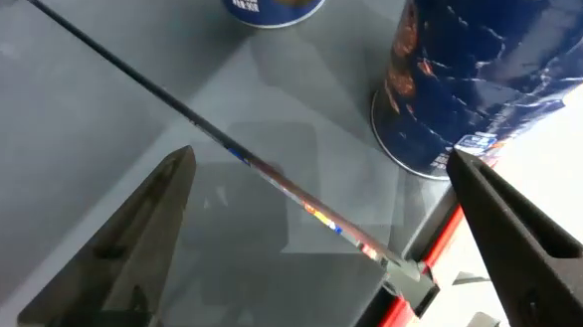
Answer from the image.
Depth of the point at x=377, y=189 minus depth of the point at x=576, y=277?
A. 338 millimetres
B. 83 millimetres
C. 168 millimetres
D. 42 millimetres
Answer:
B
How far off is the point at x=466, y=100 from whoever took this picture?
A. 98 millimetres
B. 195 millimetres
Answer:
A
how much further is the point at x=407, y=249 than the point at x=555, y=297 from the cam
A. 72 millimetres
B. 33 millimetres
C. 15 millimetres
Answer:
A
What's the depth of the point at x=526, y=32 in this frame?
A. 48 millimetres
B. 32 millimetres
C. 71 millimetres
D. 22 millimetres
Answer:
C
